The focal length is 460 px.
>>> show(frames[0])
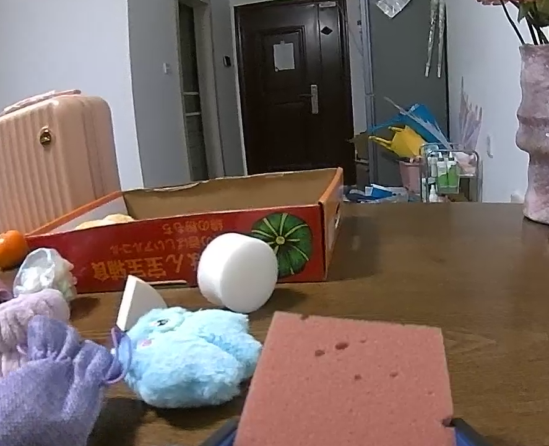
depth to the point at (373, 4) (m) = 2.9
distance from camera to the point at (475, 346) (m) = 0.3
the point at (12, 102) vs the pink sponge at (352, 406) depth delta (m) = 2.9
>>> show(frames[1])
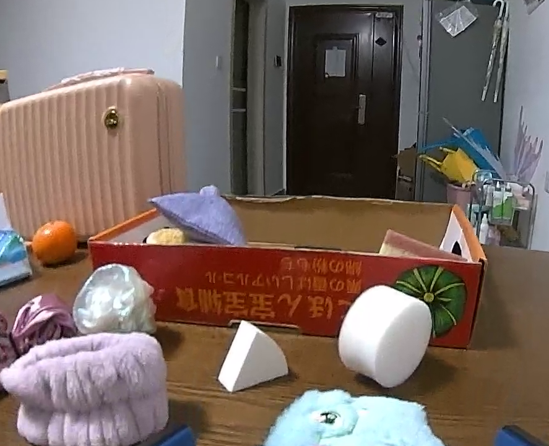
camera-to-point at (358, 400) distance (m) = 0.2
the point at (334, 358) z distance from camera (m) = 0.3
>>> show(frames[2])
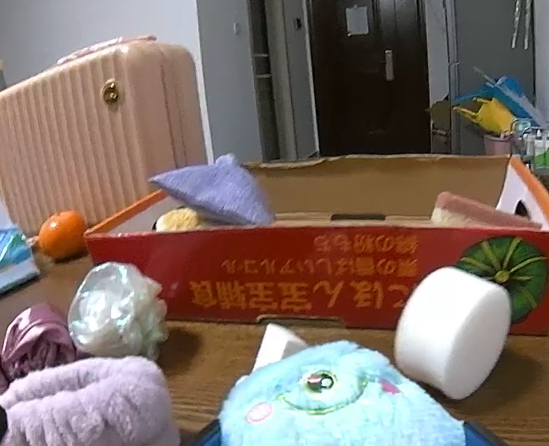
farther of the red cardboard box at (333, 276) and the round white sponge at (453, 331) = red cardboard box
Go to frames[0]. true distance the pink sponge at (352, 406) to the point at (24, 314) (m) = 0.3
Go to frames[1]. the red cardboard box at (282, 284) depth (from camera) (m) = 0.3
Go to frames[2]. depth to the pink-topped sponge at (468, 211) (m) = 0.3
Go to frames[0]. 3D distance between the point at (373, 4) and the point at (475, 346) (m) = 3.1
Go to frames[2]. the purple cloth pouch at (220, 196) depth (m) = 0.3
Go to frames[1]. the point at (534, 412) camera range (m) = 0.2
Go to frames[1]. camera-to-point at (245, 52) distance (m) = 4.1
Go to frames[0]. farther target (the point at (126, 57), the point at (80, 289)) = point at (126, 57)
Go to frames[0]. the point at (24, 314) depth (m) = 0.3
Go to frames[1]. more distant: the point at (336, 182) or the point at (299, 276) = point at (336, 182)
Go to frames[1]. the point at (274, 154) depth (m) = 4.8
